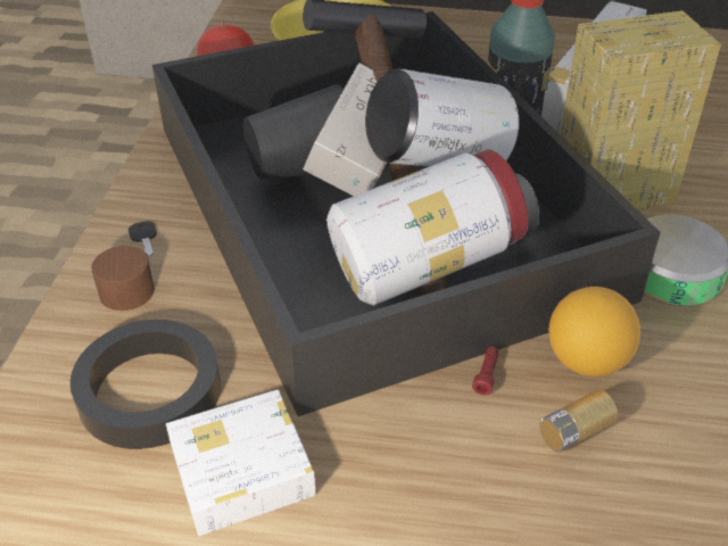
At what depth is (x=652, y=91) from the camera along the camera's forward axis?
0.733m

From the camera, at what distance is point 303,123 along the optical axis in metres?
0.801

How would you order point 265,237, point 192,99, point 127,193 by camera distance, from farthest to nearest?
point 192,99 → point 127,193 → point 265,237

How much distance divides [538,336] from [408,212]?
159 mm

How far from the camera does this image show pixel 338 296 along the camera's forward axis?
0.736 metres

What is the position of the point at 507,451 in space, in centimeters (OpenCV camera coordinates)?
(10.1, 12.4, 62.4)

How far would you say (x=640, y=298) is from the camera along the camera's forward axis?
0.730 meters

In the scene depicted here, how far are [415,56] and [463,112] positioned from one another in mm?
289

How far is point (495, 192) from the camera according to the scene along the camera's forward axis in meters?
0.642

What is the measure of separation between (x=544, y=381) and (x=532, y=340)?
0.042 metres

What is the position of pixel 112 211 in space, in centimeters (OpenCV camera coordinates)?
(-22.8, -5.6, 82.5)

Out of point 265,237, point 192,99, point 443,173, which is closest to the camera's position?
point 443,173

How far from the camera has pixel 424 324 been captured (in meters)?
0.640

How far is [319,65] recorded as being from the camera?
0.933m

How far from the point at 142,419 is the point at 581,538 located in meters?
0.303

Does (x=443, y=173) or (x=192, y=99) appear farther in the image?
(x=192, y=99)

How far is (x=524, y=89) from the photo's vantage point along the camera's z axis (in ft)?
2.840

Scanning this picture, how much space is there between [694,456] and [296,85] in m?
0.545

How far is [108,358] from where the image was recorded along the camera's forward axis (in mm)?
673

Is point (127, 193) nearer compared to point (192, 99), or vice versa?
point (127, 193)

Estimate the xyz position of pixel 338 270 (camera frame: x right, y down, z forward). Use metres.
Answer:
(-0.021, -0.002, 0.760)

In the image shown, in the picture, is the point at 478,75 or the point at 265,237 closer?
the point at 265,237

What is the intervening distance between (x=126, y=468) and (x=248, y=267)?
0.165 metres
